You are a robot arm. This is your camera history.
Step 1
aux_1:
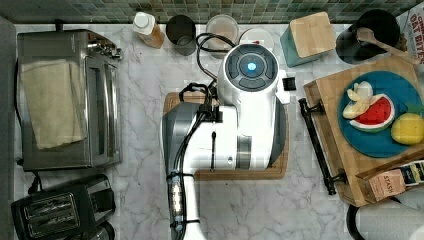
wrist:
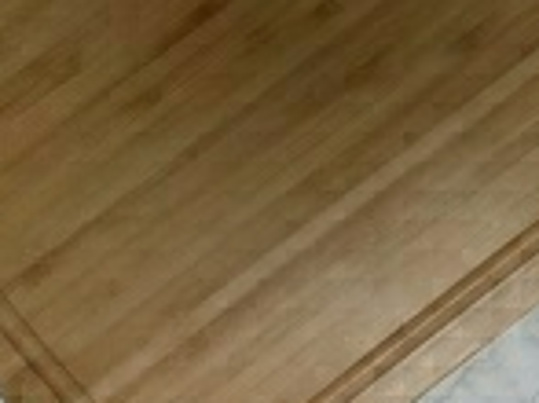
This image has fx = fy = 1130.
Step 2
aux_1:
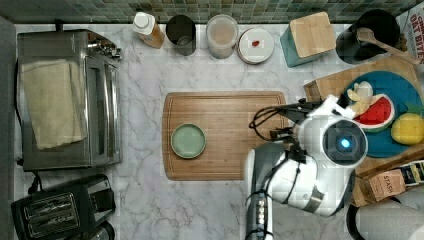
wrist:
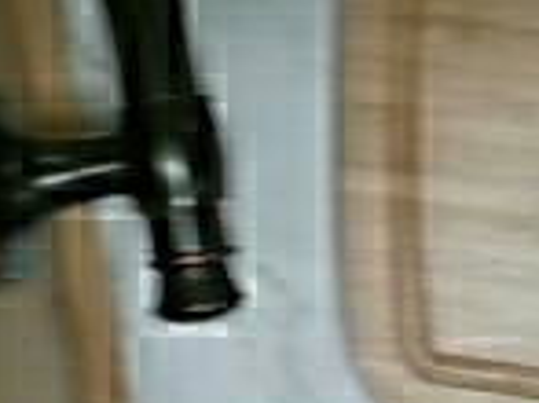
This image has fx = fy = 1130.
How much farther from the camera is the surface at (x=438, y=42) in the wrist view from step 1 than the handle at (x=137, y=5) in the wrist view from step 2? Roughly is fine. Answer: 0.15 metres
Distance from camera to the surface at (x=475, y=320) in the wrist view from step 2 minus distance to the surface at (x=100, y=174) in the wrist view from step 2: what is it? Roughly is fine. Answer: about 0.06 metres
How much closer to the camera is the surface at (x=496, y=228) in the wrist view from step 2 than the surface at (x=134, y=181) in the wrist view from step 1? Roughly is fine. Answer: 0.09 metres
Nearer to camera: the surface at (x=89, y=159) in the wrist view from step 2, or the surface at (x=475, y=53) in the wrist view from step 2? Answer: the surface at (x=89, y=159) in the wrist view from step 2
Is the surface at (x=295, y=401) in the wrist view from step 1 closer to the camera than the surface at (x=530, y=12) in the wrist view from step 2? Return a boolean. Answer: false
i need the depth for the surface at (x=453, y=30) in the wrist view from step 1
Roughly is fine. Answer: about 0.44 metres
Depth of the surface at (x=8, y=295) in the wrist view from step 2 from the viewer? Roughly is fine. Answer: about 0.29 metres
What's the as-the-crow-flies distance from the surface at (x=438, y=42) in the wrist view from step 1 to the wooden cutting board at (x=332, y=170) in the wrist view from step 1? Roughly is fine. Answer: about 0.07 metres
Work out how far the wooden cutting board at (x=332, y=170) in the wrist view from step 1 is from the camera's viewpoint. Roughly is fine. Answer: about 0.44 metres
